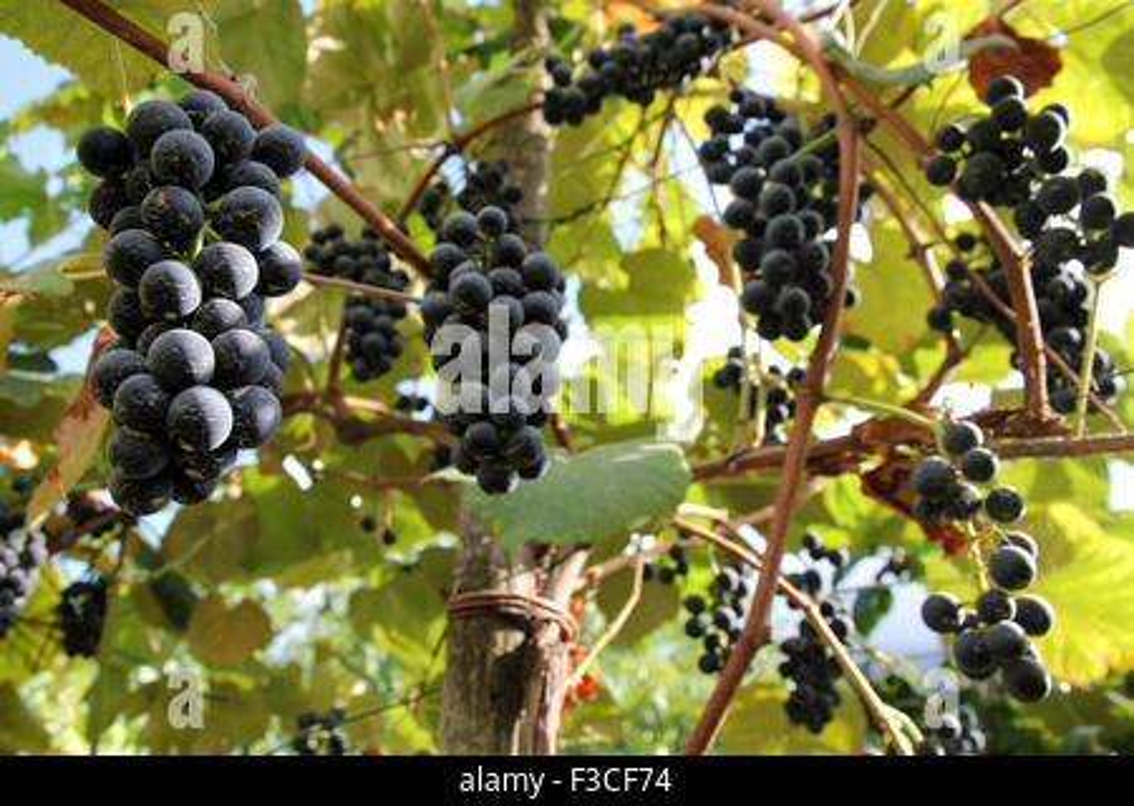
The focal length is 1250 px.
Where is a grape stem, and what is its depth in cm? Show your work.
Pixel: (1087, 358)
Edges: (1077, 437), (1099, 278)
Apparent span = sqrt((1099 - 1077)^2 + (437 - 278)^2) = 161 px
True span: about 6.7 cm
Distance from the camera = focal length * true span / apparent span = 1250 * 6.7 / 161 = 52.0 cm
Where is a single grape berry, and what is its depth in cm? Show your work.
Pixel: (248, 217)
Edges: (217, 210), (280, 227)
Apparent span = sqrt((280 - 217)^2 + (227 - 210)^2) = 65 px
True span: about 1.9 cm
Distance from the camera = focal length * true span / apparent span = 1250 * 1.9 / 65 = 36.5 cm
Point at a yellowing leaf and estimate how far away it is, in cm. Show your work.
Pixel: (228, 630)
Edges: (187, 630), (270, 630)
Apparent span = 270 - 187 = 83 px
True span: about 5.8 cm
Distance from the camera = focal length * true span / apparent span = 1250 * 5.8 / 83 = 87.3 cm
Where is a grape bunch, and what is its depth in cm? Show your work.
Pixel: (190, 293)
Edges: (180, 499), (200, 91)
Apparent span = sqrt((200 - 180)^2 + (499 - 91)^2) = 408 px
True span: about 11.7 cm
Distance from the camera = focal length * true span / apparent span = 1250 * 11.7 / 408 = 35.8 cm
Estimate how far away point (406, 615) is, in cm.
93.3
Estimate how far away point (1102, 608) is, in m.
0.598
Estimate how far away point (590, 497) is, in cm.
53.5
